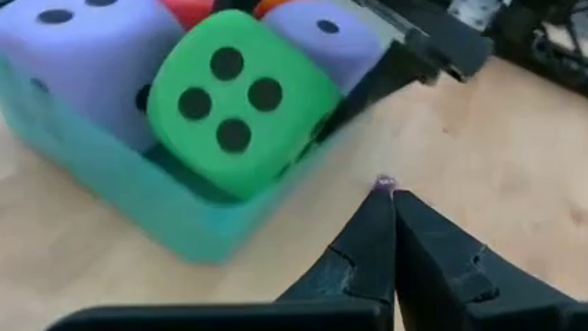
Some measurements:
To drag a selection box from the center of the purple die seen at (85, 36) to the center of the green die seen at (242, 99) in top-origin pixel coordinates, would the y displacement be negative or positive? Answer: positive
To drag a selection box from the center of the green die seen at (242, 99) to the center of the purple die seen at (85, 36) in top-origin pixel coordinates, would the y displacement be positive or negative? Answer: negative
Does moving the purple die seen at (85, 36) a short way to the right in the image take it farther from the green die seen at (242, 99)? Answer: no
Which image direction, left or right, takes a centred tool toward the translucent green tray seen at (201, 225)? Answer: left
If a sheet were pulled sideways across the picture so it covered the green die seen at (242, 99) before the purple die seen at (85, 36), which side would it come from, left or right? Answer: right
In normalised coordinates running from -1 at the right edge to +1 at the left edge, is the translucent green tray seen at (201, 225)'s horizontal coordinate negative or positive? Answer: positive
